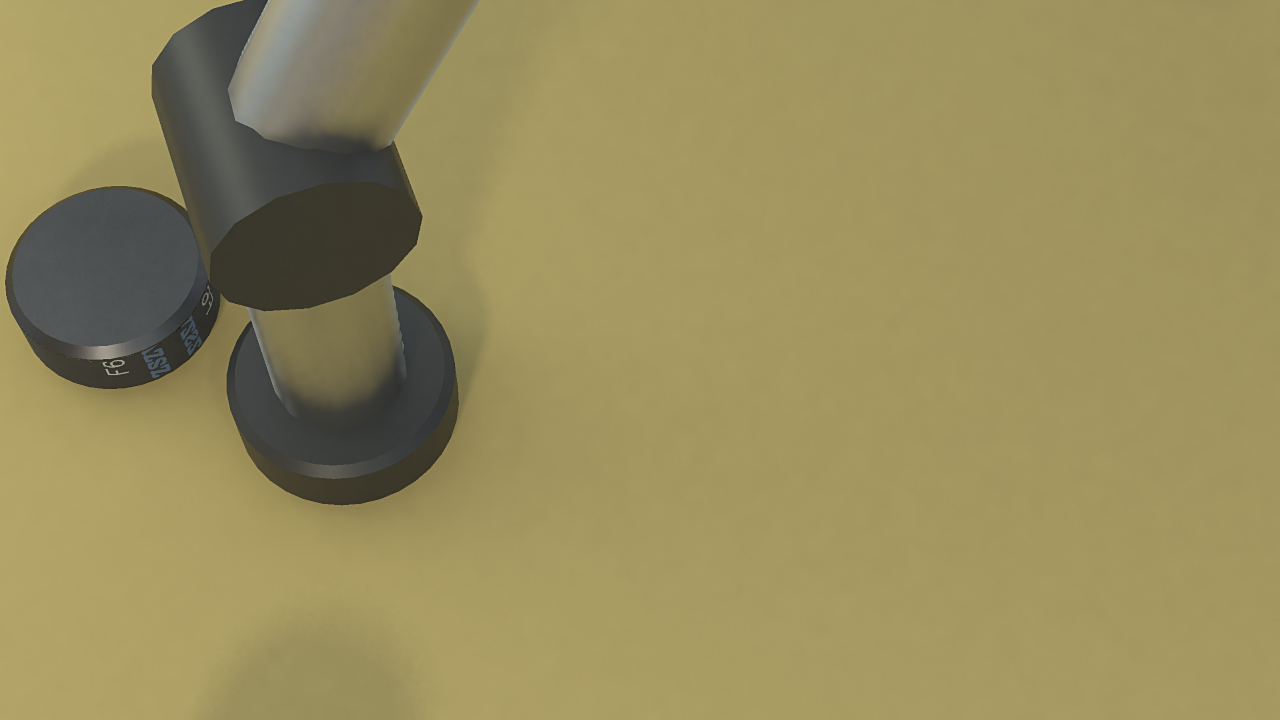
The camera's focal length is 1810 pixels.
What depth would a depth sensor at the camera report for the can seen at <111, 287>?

roughly 75.5 cm

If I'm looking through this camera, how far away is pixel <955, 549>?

roughly 74.9 cm

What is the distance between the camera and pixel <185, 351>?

roughly 76.8 cm

